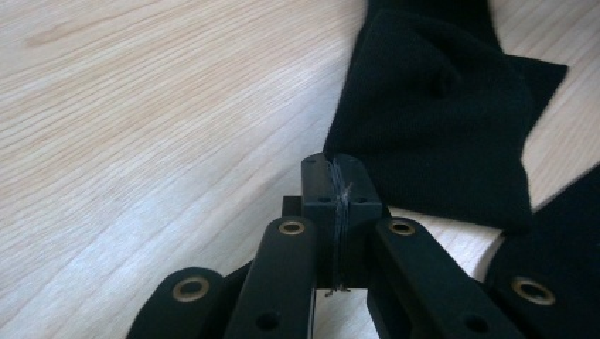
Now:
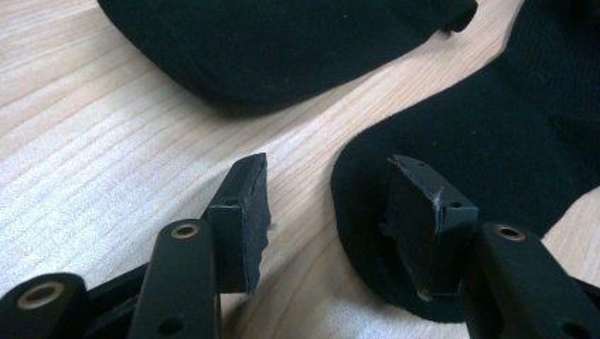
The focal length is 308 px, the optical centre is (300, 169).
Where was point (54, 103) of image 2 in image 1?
[199, 223]
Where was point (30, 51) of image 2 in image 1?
[173, 167]
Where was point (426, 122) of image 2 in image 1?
[583, 210]
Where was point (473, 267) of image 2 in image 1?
on the gripper
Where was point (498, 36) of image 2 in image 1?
out of view
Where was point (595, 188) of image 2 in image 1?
out of view
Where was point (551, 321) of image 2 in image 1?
on the gripper
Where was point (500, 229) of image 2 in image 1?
on the gripper
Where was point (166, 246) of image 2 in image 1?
on the gripper
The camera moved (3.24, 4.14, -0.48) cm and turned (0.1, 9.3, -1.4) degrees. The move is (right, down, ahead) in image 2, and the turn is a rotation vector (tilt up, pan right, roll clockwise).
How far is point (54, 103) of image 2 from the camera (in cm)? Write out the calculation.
In image 1: (199, 223)
Lens distortion: small
Without the rotation = (199, 223) rotated by (-0.1, -9.3, 1.4) degrees = (138, 224)
Parallax in y = 224 - 103 = 121 px
Pixels from centre = 224 - 169 = 55 px
Depth = (focal length · move down - pixels from centre · move ahead) / parallax = (308 · 4.14 - 55 · (-0.48)) / 121 = (1275.12 - (-26.4)) / 121 = 1301.52 / 121 = 10.8 cm
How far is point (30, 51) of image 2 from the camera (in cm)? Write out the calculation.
In image 1: (173, 167)
Lens distortion: small
Without the rotation = (173, 167) rotated by (-0.1, -9.3, 1.4) degrees = (110, 163)
Parallax in y = 163 - 51 = 112 px
Pixels from centre = 163 - 169 = -6 px
Depth = (focal length · move down - pixels from centre · move ahead) / parallax = (308 · 4.14 - (-6) · (-0.48)) / 112 = (1275.12 - 2.88) / 112 = 1272.24 / 112 = 11.4 cm
